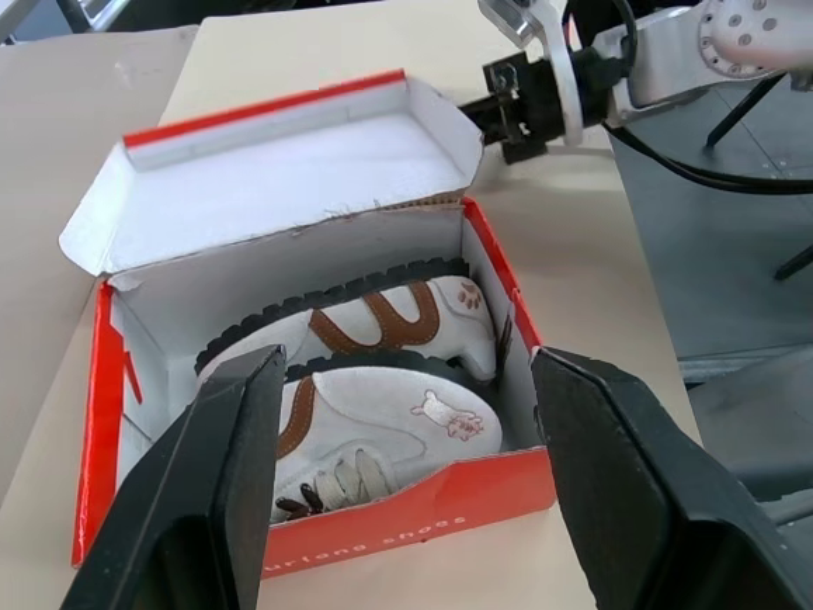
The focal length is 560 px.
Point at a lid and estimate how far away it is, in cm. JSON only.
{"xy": [230, 176], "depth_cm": 32.3}
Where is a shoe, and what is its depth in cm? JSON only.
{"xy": [365, 429], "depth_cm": 23.1}
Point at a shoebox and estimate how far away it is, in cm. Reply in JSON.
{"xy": [218, 217], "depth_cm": 28.9}
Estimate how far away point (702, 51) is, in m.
0.31
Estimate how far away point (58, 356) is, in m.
0.35
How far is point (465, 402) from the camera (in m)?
0.23
